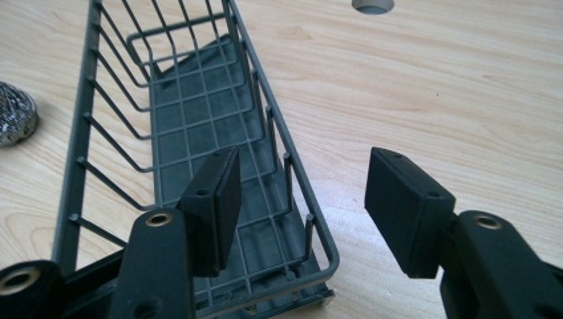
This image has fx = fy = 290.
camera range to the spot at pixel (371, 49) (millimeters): 295
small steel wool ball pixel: (15, 122)
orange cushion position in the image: Not found
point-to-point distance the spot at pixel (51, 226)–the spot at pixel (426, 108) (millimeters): 315
